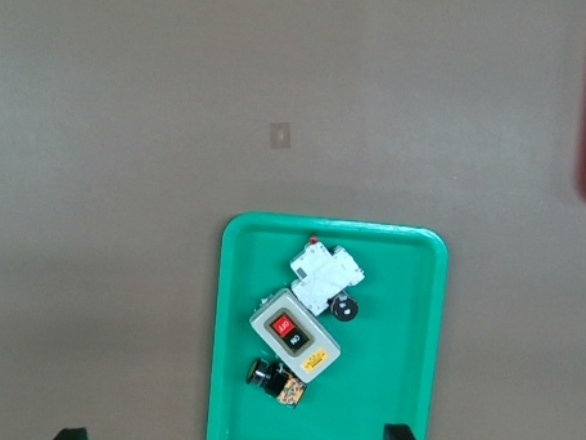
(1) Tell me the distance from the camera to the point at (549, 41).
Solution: about 24.0 inches
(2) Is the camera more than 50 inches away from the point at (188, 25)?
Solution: no
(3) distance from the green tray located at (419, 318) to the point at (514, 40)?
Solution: about 13.6 inches
